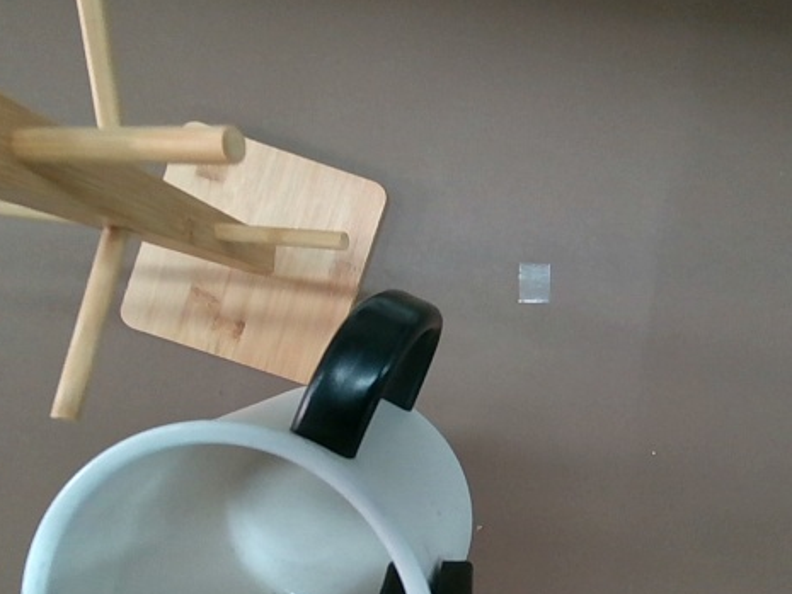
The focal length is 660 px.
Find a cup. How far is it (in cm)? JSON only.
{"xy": [246, 531], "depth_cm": 19.4}
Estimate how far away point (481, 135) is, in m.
0.50
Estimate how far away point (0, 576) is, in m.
0.49
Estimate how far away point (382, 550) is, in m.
0.20
